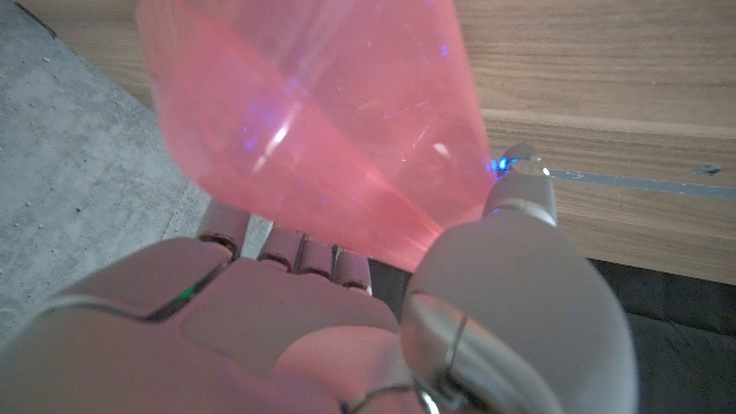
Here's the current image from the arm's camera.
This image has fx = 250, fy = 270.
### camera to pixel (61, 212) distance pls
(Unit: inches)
12.1 in.

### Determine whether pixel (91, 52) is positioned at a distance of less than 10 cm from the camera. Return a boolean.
False

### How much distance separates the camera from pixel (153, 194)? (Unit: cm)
40.4 cm.

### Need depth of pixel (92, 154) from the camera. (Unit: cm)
33.3 cm.

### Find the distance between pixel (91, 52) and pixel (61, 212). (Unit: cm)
17.8 cm.

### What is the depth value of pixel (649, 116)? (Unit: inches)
7.4 in.

